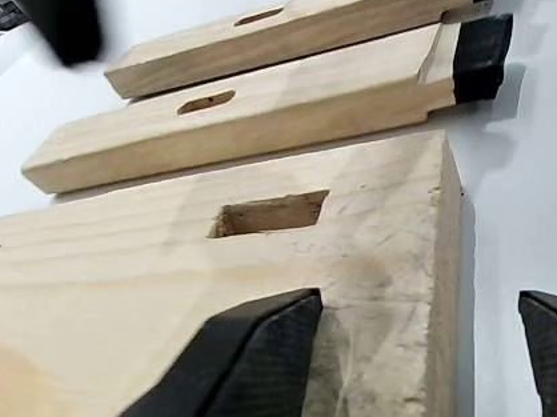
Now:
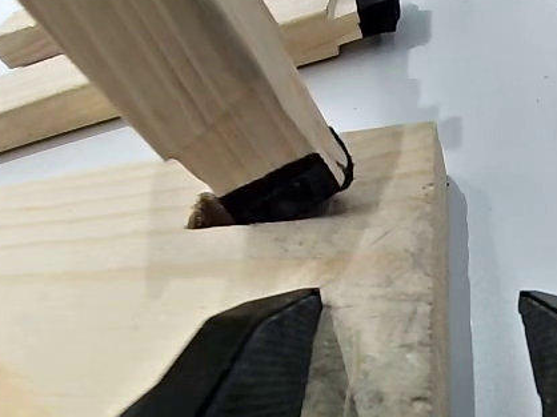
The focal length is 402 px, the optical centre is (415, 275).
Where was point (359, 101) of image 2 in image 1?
hidden
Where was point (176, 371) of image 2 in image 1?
on the gripper
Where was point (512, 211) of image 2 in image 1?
out of view
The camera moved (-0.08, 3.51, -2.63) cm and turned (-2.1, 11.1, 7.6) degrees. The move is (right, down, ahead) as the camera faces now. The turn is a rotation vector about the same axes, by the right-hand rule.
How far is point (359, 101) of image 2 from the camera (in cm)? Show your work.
In image 1: hidden, so can't triangulate
Depth ≈ 17.7 cm
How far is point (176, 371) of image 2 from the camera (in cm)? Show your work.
In image 1: it moves with the camera, so can't triangulate
Depth ≈ 6.2 cm
